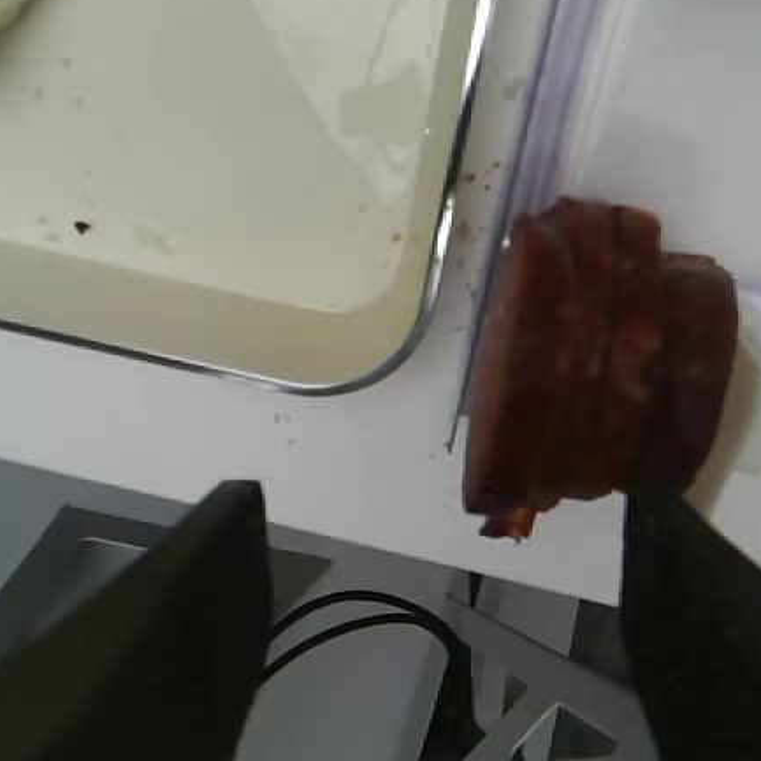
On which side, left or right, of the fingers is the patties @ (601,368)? right
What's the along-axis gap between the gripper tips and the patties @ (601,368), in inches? 1.4
